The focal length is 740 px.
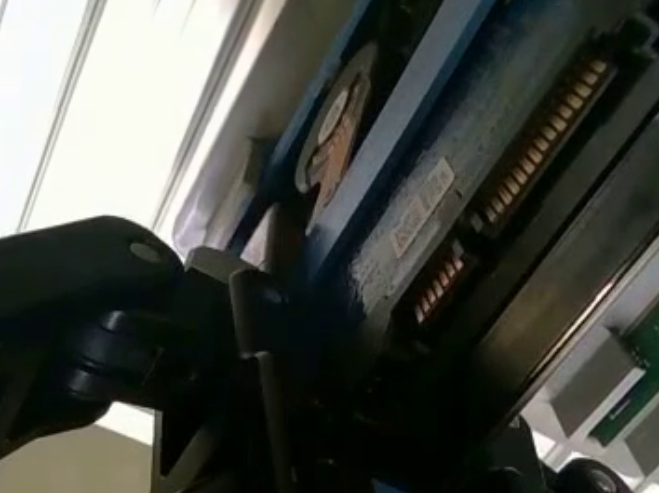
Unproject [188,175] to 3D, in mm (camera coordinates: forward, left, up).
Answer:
(239, 45, 22)

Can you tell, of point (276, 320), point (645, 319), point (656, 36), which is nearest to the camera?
point (656, 36)

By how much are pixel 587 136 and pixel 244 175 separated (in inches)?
5.55

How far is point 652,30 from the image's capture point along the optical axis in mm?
91

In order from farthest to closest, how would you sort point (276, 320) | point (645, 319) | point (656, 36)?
point (645, 319), point (276, 320), point (656, 36)

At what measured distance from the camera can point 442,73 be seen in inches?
4.93

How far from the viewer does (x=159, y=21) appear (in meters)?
0.218

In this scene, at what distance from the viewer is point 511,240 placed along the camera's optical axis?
0.104 m

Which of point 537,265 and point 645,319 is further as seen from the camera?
point 645,319

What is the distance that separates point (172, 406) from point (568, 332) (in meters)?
0.058

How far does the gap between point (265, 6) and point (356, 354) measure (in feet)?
0.441

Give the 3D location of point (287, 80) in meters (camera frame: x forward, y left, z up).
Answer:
(0.223, 0.013, 0.049)

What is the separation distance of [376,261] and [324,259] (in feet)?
0.052

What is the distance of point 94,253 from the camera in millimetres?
102

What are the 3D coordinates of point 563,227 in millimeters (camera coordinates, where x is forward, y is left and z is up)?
(99, -31, 2)

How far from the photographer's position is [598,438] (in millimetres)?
244

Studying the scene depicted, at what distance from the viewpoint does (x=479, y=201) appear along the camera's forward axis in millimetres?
106

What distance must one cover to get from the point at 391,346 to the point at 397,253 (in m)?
0.016

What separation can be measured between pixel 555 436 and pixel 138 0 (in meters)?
0.189

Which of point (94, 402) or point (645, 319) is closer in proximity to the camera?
point (94, 402)

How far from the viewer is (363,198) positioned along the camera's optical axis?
0.435 feet

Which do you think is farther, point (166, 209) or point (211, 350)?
point (166, 209)

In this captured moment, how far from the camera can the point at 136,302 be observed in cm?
10.3
